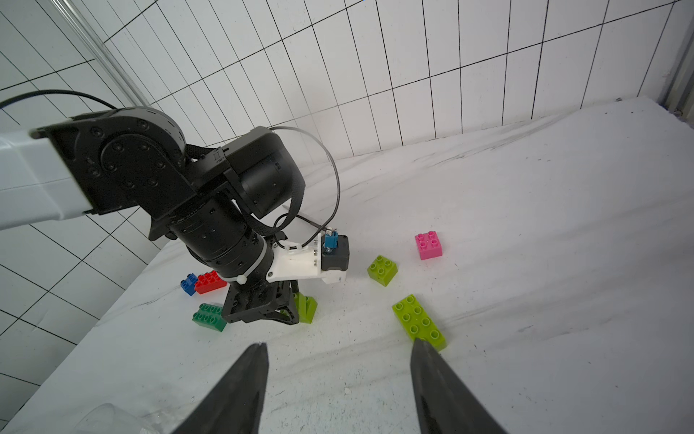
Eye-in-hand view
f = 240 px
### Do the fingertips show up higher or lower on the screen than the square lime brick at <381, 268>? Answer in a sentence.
In the shot, the fingertips appear lower than the square lime brick at <381, 268>.

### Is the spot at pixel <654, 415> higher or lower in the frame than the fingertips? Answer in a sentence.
The spot at pixel <654, 415> is lower in the frame.

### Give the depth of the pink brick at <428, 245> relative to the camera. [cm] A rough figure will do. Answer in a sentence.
From the lens, the pink brick at <428, 245> is about 36 cm away.

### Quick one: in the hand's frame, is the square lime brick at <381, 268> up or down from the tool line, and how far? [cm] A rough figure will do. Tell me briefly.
Move 14 cm down.

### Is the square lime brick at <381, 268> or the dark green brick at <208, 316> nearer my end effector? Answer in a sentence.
Looking at the square lime brick at <381, 268> and the dark green brick at <208, 316>, the one closer to the robot's fingers is the square lime brick.

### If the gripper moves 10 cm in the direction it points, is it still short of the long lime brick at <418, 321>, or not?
yes

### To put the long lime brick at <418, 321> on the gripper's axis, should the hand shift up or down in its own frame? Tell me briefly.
The gripper should go down.

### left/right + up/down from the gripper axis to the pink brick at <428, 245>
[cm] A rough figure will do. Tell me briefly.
Shift 13 cm right and 11 cm down.

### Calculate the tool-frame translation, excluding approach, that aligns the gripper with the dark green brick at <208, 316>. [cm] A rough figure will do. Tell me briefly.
It's 22 cm left and 24 cm down.

